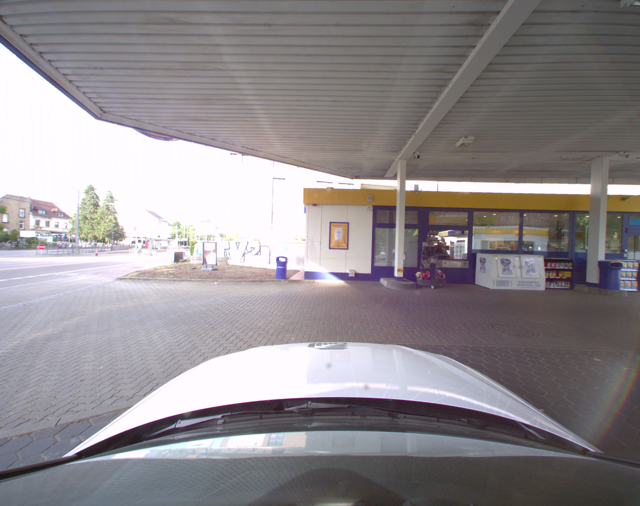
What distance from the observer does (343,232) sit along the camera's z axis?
9.29 meters

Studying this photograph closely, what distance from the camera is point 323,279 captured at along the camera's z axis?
941 cm

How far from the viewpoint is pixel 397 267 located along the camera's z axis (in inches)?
330

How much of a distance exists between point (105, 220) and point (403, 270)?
81665mm

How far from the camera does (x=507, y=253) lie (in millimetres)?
8990

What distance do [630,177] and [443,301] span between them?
1141 cm

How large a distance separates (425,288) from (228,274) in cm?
841

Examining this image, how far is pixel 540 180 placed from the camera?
1056 cm

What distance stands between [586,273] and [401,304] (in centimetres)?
774

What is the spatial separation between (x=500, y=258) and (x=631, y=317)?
320 cm

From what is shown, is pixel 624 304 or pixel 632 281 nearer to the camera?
pixel 624 304

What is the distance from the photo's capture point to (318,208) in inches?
370

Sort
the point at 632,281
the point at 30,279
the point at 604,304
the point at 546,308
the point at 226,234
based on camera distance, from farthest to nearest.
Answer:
the point at 226,234 > the point at 30,279 > the point at 632,281 > the point at 604,304 > the point at 546,308

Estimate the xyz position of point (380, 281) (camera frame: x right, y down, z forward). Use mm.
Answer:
(2139, 1133, 9095)

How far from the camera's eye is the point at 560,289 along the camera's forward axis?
8.40 meters

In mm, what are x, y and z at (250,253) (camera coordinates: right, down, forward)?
(-5288, 107, 17110)

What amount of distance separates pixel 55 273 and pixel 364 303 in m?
18.1

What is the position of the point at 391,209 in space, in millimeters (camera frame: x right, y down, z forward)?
(2584, -1597, 9282)

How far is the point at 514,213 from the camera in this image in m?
9.95

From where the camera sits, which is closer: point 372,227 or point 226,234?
point 372,227

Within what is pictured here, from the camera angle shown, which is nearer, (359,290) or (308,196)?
(359,290)

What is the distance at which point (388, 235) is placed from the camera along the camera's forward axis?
9316 millimetres

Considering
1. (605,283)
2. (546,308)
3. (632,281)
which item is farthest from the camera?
(632,281)
